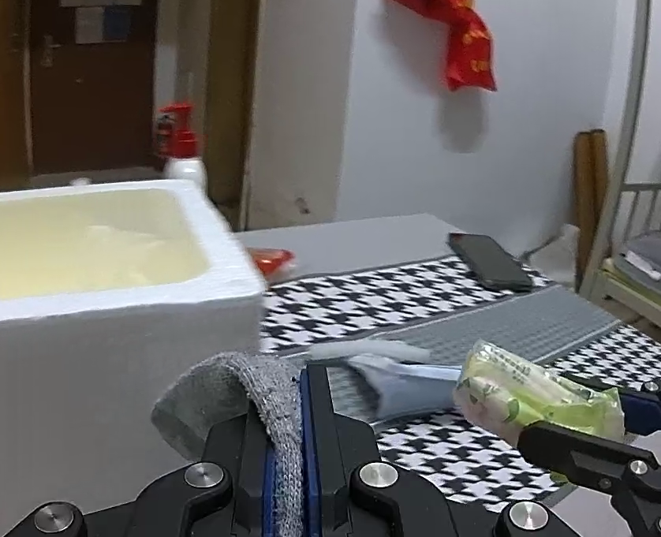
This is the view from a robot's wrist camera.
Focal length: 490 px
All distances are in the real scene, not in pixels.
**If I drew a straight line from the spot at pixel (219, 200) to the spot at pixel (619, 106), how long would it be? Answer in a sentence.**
The spot at pixel (219, 200) and the spot at pixel (619, 106) are 8.0 ft apart.

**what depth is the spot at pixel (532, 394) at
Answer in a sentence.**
Along the camera's viewing axis, the spot at pixel (532, 394) is 0.6 ft out.

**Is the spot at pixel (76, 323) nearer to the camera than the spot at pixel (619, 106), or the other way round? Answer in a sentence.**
In the comparison between the spot at pixel (619, 106) and the spot at pixel (76, 323), the closer to the camera is the spot at pixel (76, 323).

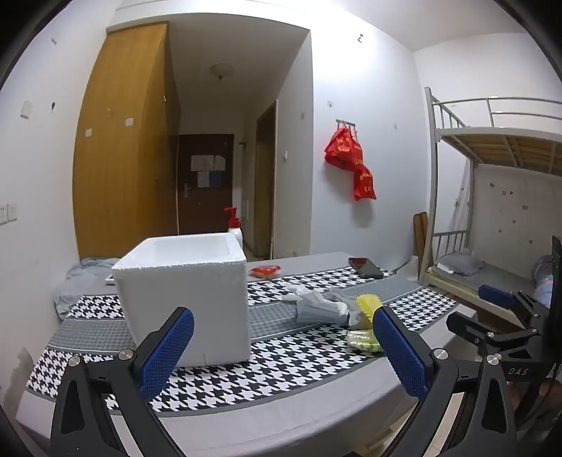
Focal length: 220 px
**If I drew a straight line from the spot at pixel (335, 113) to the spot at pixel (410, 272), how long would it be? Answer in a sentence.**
The spot at pixel (335, 113) and the spot at pixel (410, 272) are 5.6 ft apart.

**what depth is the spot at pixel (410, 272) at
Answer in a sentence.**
Along the camera's viewing axis, the spot at pixel (410, 272) is 6.5 ft out.

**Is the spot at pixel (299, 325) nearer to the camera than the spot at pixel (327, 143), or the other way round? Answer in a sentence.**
In the comparison between the spot at pixel (327, 143) and the spot at pixel (299, 325), the closer to the camera is the spot at pixel (299, 325).

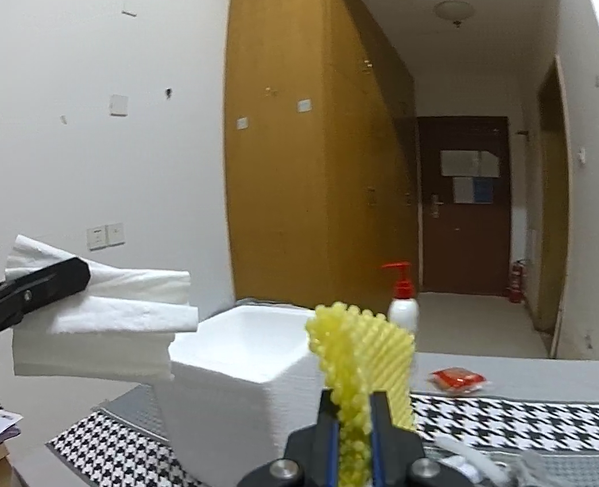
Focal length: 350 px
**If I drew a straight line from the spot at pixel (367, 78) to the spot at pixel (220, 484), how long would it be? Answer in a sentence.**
The spot at pixel (367, 78) and the spot at pixel (220, 484) are 7.7 ft apart.

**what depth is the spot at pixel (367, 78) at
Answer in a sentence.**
Along the camera's viewing axis, the spot at pixel (367, 78) is 7.0 ft out.

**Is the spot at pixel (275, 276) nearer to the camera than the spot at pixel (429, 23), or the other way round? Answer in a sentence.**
In the comparison between the spot at pixel (429, 23) and the spot at pixel (275, 276), the closer to the camera is the spot at pixel (275, 276).

